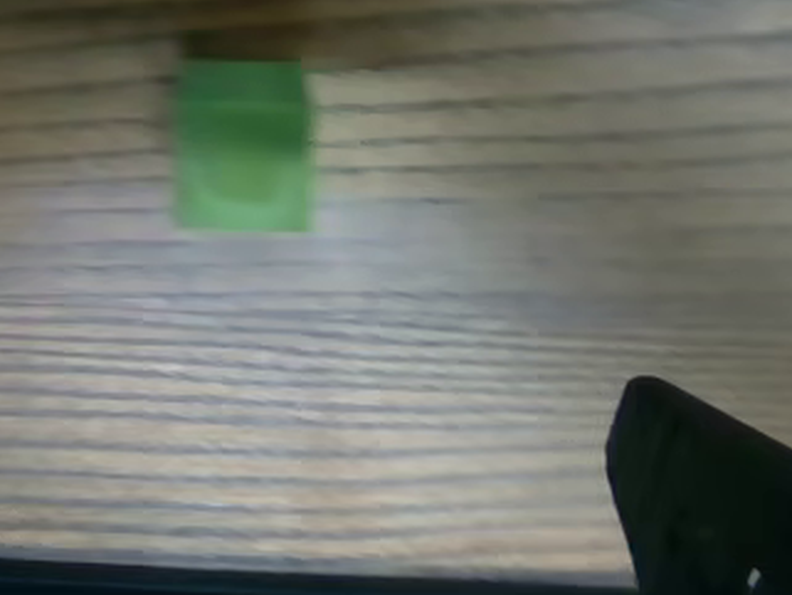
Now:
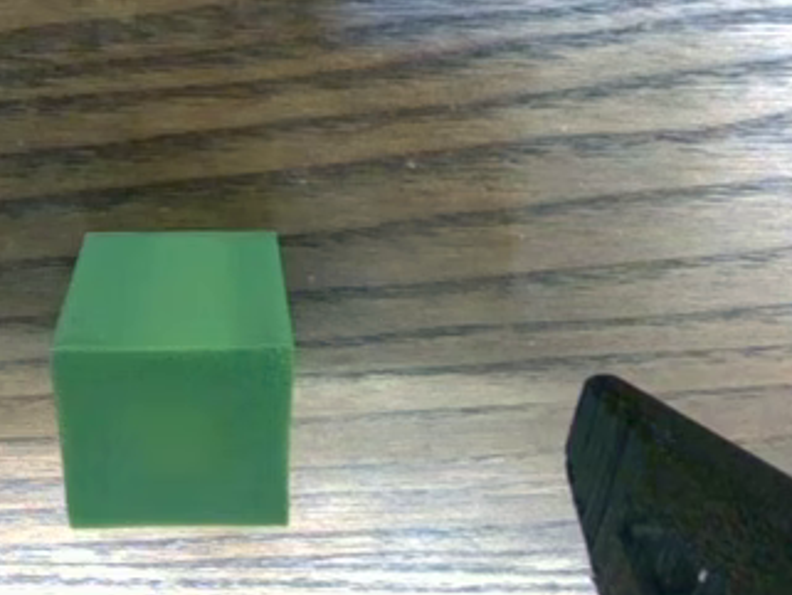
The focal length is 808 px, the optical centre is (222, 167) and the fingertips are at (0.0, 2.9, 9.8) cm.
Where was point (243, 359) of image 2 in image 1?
[283, 118]
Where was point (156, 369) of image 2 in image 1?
[233, 120]
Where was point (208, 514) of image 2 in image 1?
[258, 226]
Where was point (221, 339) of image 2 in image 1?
[272, 106]
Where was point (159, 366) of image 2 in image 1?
[234, 119]
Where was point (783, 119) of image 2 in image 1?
out of view
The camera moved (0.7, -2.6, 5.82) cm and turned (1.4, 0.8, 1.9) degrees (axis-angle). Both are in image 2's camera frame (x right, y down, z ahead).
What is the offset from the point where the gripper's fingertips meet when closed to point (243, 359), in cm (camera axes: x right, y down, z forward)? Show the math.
Same point in image 1: (283, 118)
Lens distortion: small
Corrected for the turn = (283, 118) rotated by (-1.4, -0.8, -1.9) degrees = (270, 136)
Parallax in y = 136 − 359 = -223 px
Pixels from centre = 136 − 167 = -31 px
Depth = (focal length × move down − pixels from centre × move ahead) ÷ parallax = (808 × (-2.6) − (-31) × 5.82) ÷ (-223) = (-2100.8 − (-180.42)) ÷ (-223) = -1920.38 ÷ (-223) = 8.6 cm
Right of the camera = (x − centre x) × depth ÷ focal length = (243 − 222) × 8.6 ÷ 808 = 0.2 cm
Down from the camera = (y − centre y) × depth ÷ focal length = (359 − 167) × 8.6 ÷ 808 = 2.0 cm
Offset = (right, down, depth) − fingertips = (0.2, 2.0, 8.6) − (0.0, 2.9, 9.8) = (0.2, -0.9, -1.2) cm
Between the fingers? maybe
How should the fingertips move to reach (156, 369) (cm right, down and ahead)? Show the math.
Same point in image 1: (233, 120)
Lens distortion: small
Corrected for the turn = (233, 120) rotated by (-1.4, -0.8, -1.9) degrees = (220, 140)
Parallax in y = 140 − 369 = -229 px
Pixels from centre = 140 − 167 = -27 px
Depth = (focal length × move down − pixels from centre × move ahead) ÷ parallax = (808 × (-2.6) − (-27) × 5.82) ÷ (-229) = (-2100.8 − (-157.14)) ÷ (-229) = -1943.66 ÷ (-229) = 8.5 cm
Right of the camera = (x − centre x) × depth ÷ focal length = (156 − 222) × 8.5 ÷ 808 = -0.7 cm
Down from the camera = (y − centre y) × depth ÷ focal length = (369 − 167) × 8.5 ÷ 808 = 2.1 cm
Offset = (right, down, depth) − fingertips = (-0.7, 2.1, 8.5) − (0.0, 2.9, 9.8) = (-0.7, -0.8, -1.3) cm
Between the fingers? maybe
